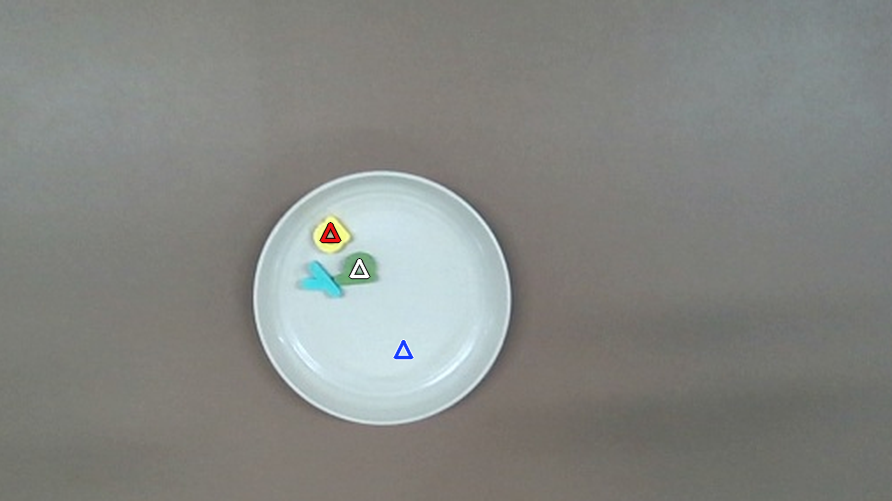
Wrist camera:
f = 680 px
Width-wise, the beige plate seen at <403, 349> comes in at twenty centimetres.
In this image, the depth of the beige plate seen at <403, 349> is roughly fifty-five centimetres.
